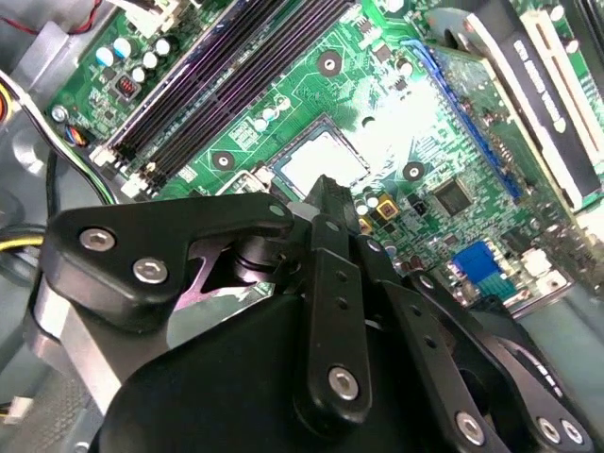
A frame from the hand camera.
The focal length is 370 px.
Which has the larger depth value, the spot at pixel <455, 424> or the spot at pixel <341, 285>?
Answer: the spot at pixel <341, 285>
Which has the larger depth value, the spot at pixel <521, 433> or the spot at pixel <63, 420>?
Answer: the spot at pixel <63, 420>
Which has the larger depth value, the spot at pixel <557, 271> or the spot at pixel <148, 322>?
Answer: the spot at pixel <557, 271>
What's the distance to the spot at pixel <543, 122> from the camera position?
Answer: 4.9 inches
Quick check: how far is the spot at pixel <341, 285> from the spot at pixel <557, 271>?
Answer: 7.3 inches
